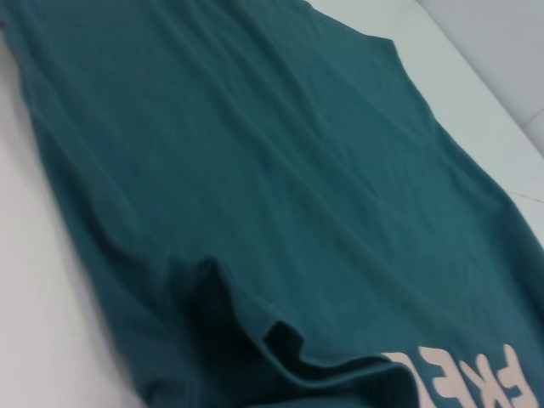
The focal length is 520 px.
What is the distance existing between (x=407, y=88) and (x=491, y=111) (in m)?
0.288

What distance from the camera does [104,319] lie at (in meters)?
0.214

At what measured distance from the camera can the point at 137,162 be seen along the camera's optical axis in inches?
11.16

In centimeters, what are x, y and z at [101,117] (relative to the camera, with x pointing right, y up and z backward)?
(-9.2, 5.0, -29.1)

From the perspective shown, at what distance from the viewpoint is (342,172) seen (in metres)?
0.411

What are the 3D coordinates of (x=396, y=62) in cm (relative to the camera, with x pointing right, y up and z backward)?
(17.0, 19.0, -68.2)

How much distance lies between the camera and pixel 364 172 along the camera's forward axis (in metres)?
0.437

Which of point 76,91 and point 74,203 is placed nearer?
point 74,203

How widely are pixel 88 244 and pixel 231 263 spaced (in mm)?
75

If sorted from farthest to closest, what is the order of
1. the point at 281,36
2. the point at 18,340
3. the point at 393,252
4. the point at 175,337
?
the point at 281,36, the point at 393,252, the point at 175,337, the point at 18,340

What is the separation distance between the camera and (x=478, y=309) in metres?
0.396

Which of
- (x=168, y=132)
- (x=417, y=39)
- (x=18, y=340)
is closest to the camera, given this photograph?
(x=18, y=340)

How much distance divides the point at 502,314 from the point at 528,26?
0.704 metres

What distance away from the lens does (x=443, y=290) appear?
385mm

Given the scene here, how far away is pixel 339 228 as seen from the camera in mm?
355

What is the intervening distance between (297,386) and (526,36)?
906 mm

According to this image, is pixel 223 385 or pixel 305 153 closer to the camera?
pixel 223 385

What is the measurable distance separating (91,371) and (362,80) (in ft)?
1.534

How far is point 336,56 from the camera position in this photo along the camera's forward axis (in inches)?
22.82

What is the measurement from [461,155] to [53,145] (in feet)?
1.506

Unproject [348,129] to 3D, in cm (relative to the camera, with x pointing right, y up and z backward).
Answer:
(7.6, 7.2, -47.6)

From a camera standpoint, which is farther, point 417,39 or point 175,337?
point 417,39

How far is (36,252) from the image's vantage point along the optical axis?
216mm
